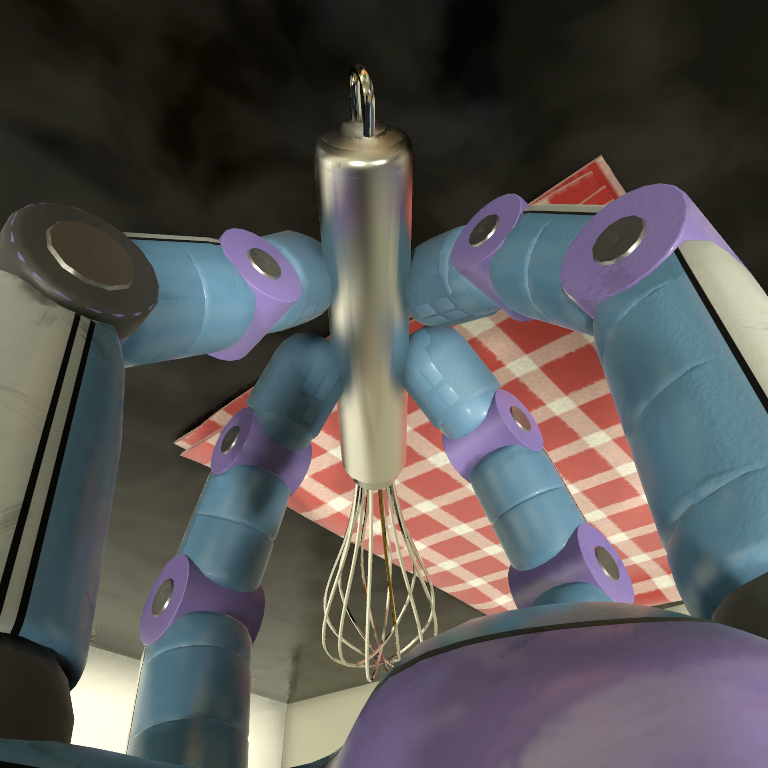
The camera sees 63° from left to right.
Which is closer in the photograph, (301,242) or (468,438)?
(301,242)

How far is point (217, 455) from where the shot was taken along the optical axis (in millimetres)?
168

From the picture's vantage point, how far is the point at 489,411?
0.537 feet

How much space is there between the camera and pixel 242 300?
0.384 ft

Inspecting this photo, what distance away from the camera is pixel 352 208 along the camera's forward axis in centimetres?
13.1

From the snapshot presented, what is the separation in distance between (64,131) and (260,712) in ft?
1.992

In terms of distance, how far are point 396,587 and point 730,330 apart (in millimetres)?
402

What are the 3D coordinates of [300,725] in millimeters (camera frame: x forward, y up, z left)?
(643, -349, 85)

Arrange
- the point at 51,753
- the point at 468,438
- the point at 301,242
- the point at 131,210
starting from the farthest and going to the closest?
the point at 131,210 → the point at 468,438 → the point at 301,242 → the point at 51,753

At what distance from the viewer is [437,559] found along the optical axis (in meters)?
0.400

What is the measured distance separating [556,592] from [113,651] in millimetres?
525

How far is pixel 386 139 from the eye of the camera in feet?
0.415

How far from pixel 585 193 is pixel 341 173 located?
0.110 meters

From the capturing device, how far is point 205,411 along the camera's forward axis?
296 millimetres

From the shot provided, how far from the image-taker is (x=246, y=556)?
15.2 centimetres

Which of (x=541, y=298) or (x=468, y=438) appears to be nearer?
(x=541, y=298)

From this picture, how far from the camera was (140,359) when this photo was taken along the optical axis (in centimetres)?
10.2

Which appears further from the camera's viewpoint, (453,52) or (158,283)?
(453,52)

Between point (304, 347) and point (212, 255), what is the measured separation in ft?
0.177

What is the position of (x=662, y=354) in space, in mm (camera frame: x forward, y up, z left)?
(75, 4, -33)

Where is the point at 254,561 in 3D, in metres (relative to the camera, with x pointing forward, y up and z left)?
(0.153, -0.043, 0.031)

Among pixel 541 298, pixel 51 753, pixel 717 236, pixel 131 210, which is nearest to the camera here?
pixel 51 753

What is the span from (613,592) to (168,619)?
10.0 cm
